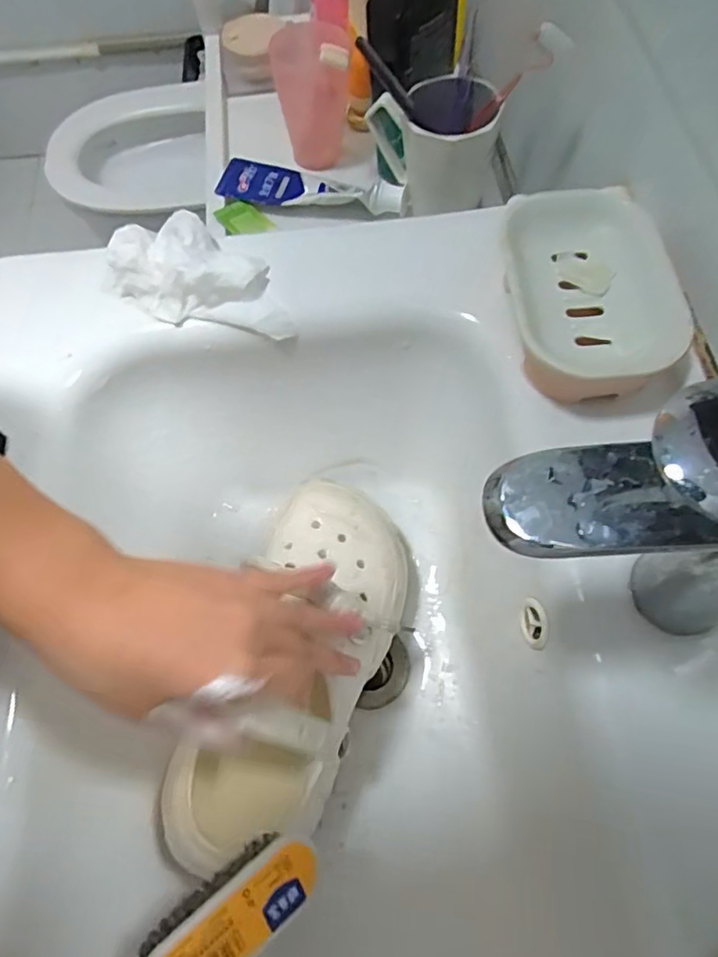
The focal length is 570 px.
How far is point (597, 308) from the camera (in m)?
0.349
